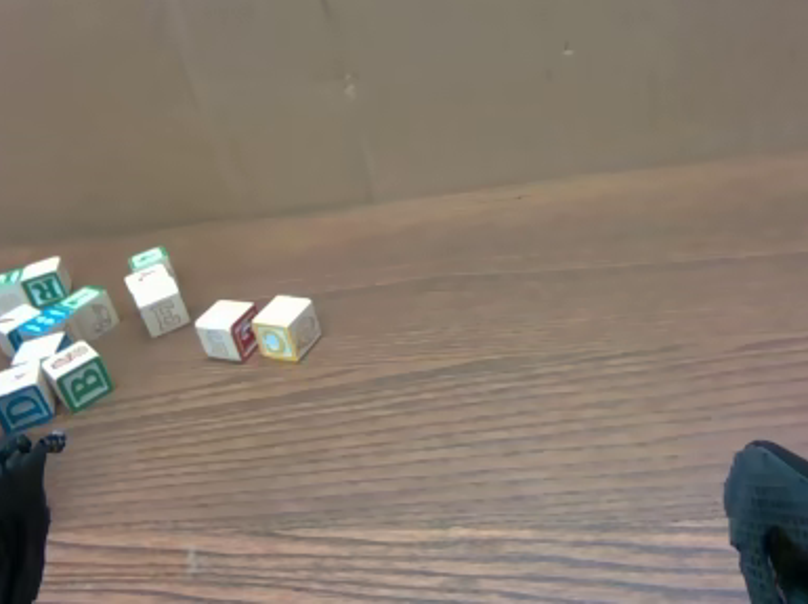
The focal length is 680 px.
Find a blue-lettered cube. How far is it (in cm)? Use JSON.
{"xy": [19, 391], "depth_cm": 42.8}
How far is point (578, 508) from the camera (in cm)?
29.9
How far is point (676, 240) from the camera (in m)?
0.483
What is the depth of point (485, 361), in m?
0.404
